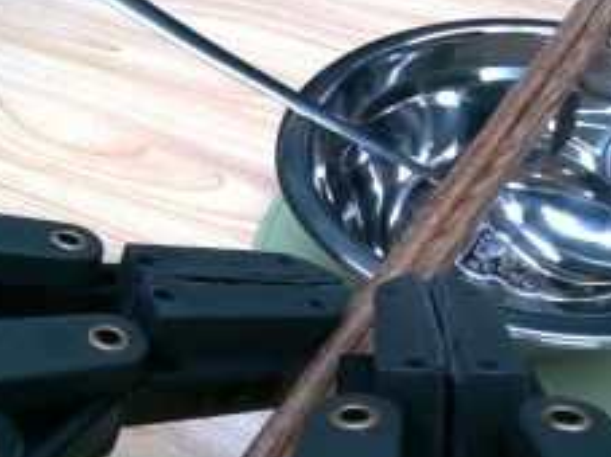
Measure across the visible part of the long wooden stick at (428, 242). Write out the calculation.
Actual size ≈ 1.1 cm
Edge pixels: (411, 229), (454, 261)
Size in pixels = √((454 − 411)² + (261 − 229)²) = 54 px
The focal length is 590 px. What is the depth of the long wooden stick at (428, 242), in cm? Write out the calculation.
Distance = focal length × actual size ÷ size in pixels = 590 × 1.1 ÷ 54 = 12.0 cm
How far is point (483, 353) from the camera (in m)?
0.068
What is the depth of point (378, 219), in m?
0.177
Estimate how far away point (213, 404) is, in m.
0.095
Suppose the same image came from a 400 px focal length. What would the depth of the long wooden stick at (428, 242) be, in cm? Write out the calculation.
Distance = focal length × actual size ÷ size in pixels = 400 × 1.1 ÷ 54 = 8.1 cm
